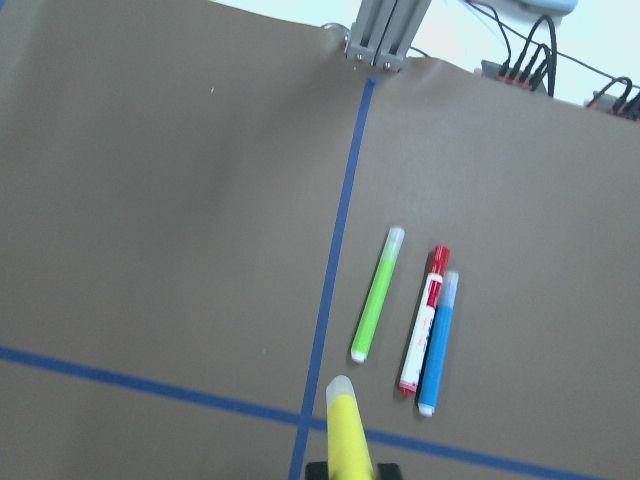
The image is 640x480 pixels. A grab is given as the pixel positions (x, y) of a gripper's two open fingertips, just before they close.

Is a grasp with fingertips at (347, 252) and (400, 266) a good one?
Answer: No

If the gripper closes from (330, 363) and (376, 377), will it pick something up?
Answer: No

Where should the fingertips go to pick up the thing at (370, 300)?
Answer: [[355, 297], [391, 310]]

